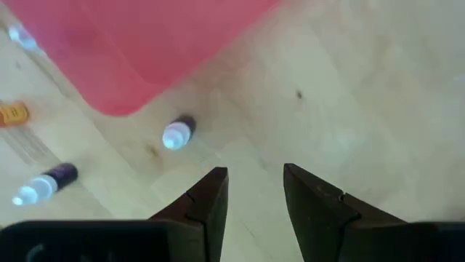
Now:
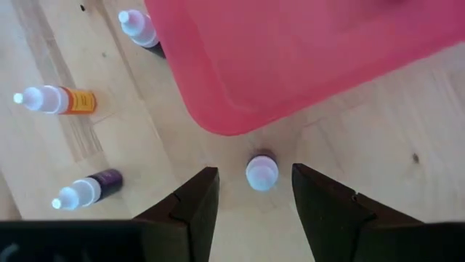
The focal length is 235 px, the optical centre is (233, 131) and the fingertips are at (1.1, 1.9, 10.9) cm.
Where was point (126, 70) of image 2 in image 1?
[47, 76]
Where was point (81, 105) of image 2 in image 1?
[13, 117]
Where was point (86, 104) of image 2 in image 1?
[17, 114]
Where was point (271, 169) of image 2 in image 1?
[180, 131]
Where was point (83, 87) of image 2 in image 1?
[9, 100]
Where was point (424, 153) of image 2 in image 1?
[304, 89]
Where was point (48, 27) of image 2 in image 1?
out of view
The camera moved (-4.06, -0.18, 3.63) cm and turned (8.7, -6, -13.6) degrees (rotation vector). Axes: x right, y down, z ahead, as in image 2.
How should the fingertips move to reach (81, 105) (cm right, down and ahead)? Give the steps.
Same point in image 1: (13, 117)
Lens distortion: small, but the point shifts too little to triangulate reliably
Depth by eye ≈ 16.2 cm
Right of the camera = (x − centre x) × depth ÷ focal length = (81 − 233) × 16.2 ÷ 235 = -10.5 cm
Down from the camera = (y − centre y) × depth ÷ focal length = (105 − 131) × 16.2 ÷ 235 = -1.8 cm
From the fingertips = (right, down, depth) − fingertips = (-10.5, -1.8, 16.2) − (1.1, 1.9, 10.9) = (-11.6, -3.7, 5.3) cm
Between the fingers? no
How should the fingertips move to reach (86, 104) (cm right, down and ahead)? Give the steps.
Same point in image 1: (17, 114)
Lens distortion: small
With the camera's turn undone = (17, 114) rotated by (-8.7, 6, 13.6) degrees = (66, 106)
Parallax in x = 66 − 86 = -20 px
Pixels from centre = 66 − 233 = -167 px
Depth = (focal length × move right − pixels from centre × move ahead) ÷ parallax = (235 × (-4.06) − (-167) × 3.63) ÷ (-20) = (-954.1 − (-606.21)) ÷ (-20) = -347.89 ÷ (-20) = 17.4 cm
Right of the camera ≈ -11.1 cm
Down from the camera ≈ -2.0 cm
From the fingertips = (right, down, depth) − fingertips = (-11.1, -2.0, 17.4) − (1.1, 1.9, 10.9) = (-12.2, -3.9, 6.5) cm
Between the fingers? no
